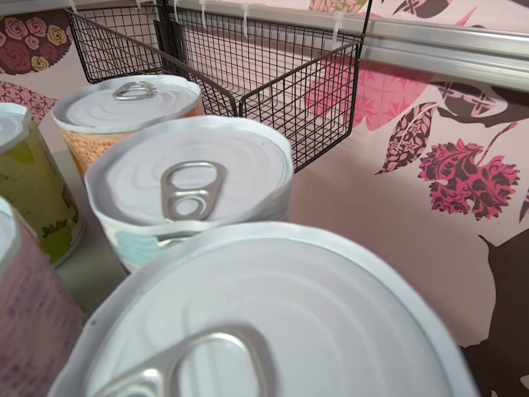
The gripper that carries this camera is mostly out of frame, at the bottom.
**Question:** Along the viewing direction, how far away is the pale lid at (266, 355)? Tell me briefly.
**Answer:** 5.5 cm or so.

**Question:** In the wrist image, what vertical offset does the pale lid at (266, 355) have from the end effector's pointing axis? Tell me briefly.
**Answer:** 4.1 cm up.

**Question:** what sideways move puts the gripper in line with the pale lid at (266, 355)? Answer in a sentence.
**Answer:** That's 0.1 cm to the right.

